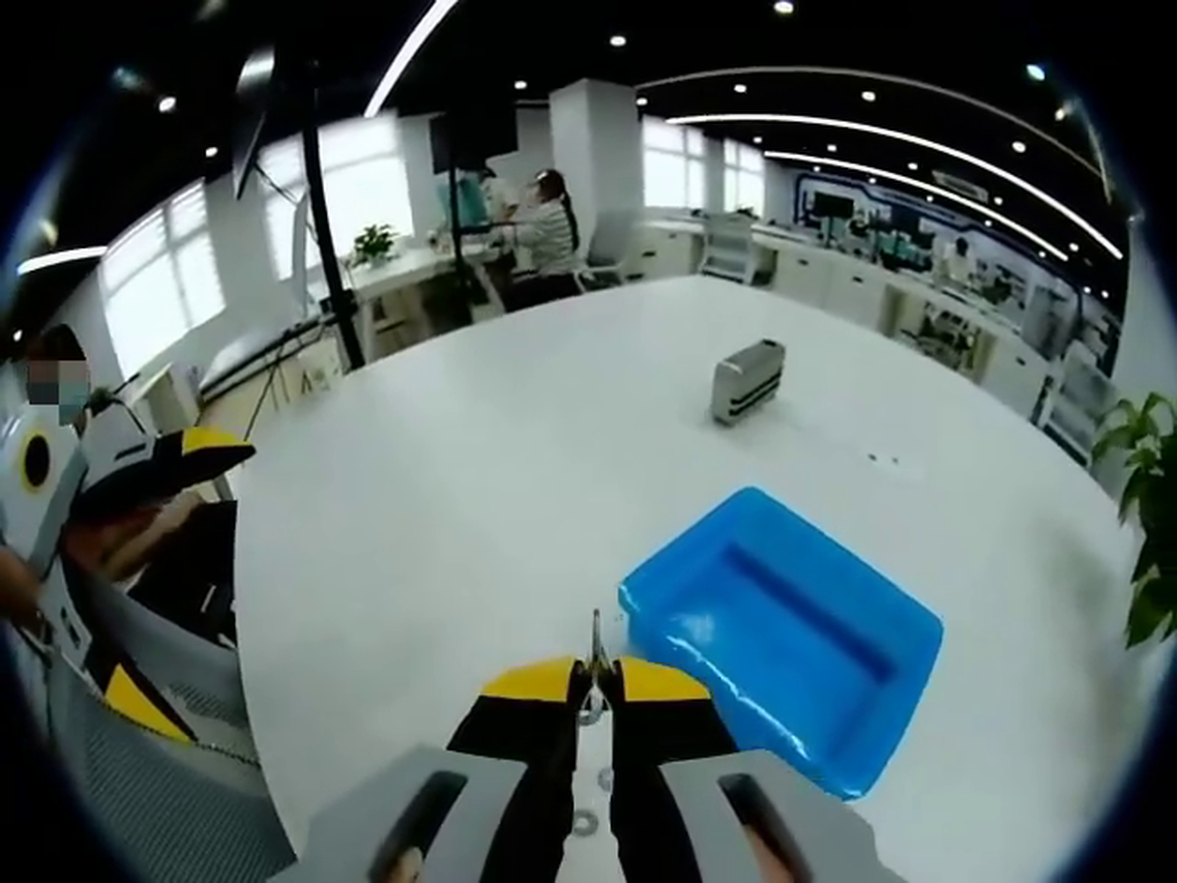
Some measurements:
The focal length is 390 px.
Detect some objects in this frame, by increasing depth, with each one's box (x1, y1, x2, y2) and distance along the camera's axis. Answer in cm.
- blue plastic tray: [620, 487, 943, 798], 19.5 cm
- gray metal box: [712, 338, 785, 425], 35.9 cm
- computer monitor: [436, 173, 491, 230], 135.5 cm
- white desk: [311, 243, 502, 361], 175.5 cm
- white cabinet: [824, 256, 886, 331], 177.1 cm
- white cabinet: [772, 247, 831, 309], 202.4 cm
- white office chair: [576, 212, 634, 291], 203.4 cm
- green potted plant: [351, 224, 397, 267], 218.5 cm
- white office chair: [699, 215, 756, 285], 233.2 cm
- white cabinet: [633, 226, 701, 280], 283.9 cm
- computer monitor: [811, 191, 855, 219], 341.6 cm

